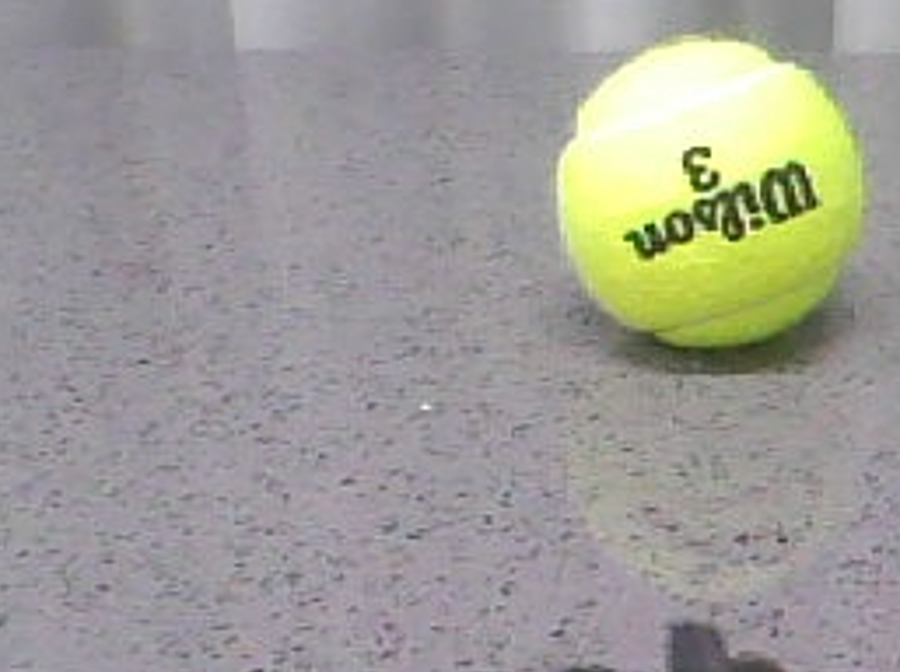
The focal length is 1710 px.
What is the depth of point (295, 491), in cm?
33.1
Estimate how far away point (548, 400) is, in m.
0.367
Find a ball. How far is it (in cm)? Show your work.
Location: (712, 169)
Opposite edges: (558, 192), (863, 192)
Span in pixels = 863 − 558 = 305 px
Real span ≈ 6.6 cm
Distance = focal length × real span / span in pixels = 1710 × 6.6 / 305 = 37.0 cm
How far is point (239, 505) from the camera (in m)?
0.327
